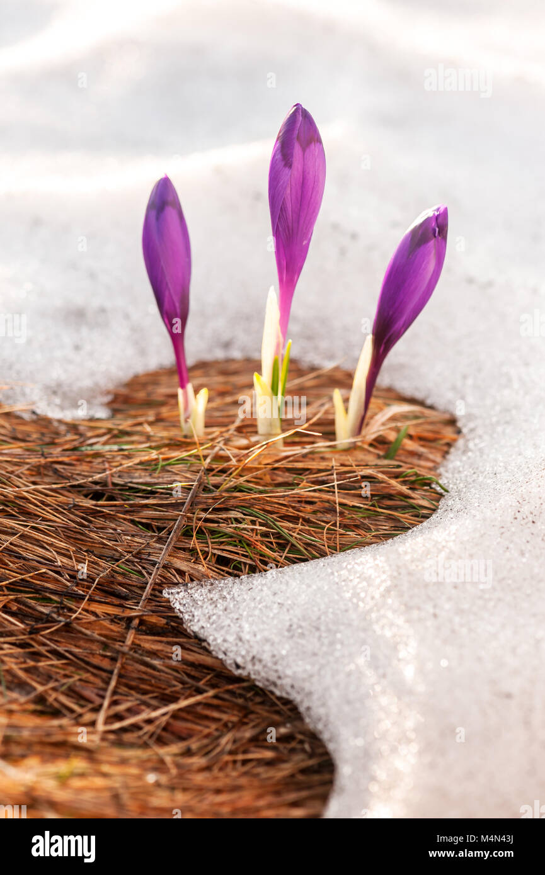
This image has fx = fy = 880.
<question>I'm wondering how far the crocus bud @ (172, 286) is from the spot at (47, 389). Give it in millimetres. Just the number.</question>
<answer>59</answer>
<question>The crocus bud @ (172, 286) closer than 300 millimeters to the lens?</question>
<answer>yes</answer>
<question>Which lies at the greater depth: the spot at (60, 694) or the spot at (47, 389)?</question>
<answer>spot at (47, 389)</answer>
